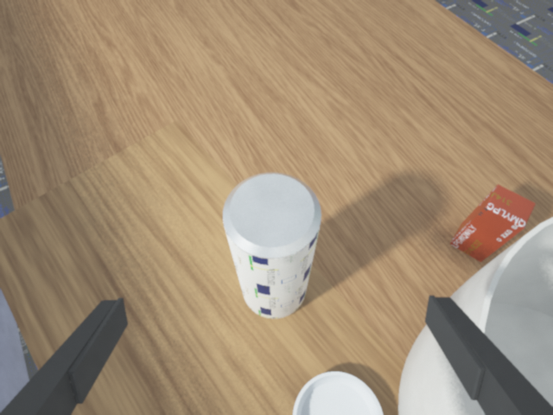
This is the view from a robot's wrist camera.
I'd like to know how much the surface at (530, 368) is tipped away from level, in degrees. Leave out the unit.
0
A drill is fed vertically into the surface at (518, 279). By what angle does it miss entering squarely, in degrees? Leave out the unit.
84
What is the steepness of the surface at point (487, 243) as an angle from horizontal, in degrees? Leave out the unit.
90
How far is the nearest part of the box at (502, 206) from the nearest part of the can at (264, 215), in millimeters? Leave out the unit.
136
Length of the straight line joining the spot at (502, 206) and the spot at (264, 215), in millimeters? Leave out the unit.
192
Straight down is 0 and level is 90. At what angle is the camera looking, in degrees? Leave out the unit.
30
